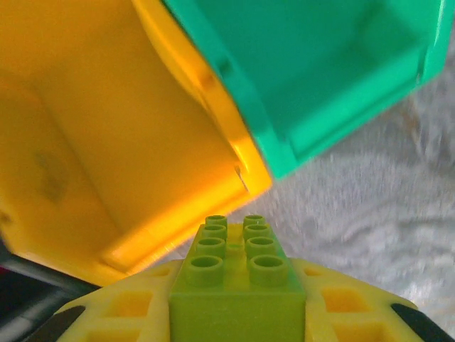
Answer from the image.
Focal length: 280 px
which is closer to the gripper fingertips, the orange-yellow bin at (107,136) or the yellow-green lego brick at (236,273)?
the yellow-green lego brick
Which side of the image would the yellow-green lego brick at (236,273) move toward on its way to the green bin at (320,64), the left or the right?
right
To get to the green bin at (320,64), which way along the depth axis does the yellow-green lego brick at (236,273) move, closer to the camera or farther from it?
farther
